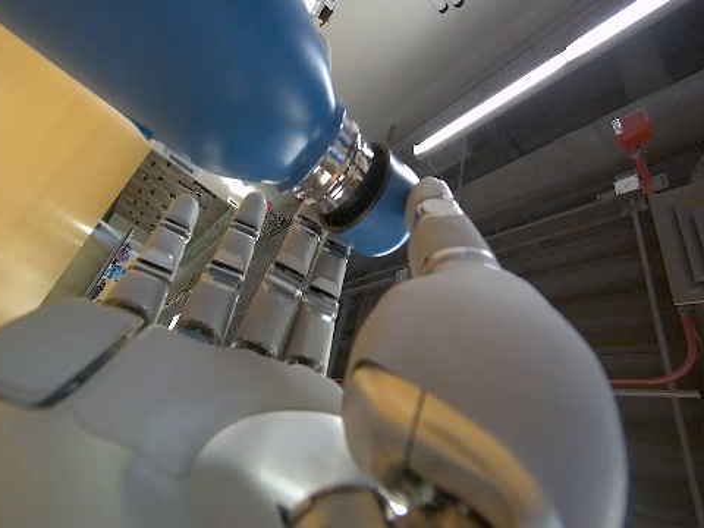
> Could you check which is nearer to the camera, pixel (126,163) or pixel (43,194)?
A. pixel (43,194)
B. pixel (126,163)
A
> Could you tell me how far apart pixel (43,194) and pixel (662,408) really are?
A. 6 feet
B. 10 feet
B
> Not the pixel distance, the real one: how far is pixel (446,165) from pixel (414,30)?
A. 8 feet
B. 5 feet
B
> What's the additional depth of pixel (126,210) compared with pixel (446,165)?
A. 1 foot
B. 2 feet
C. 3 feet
C
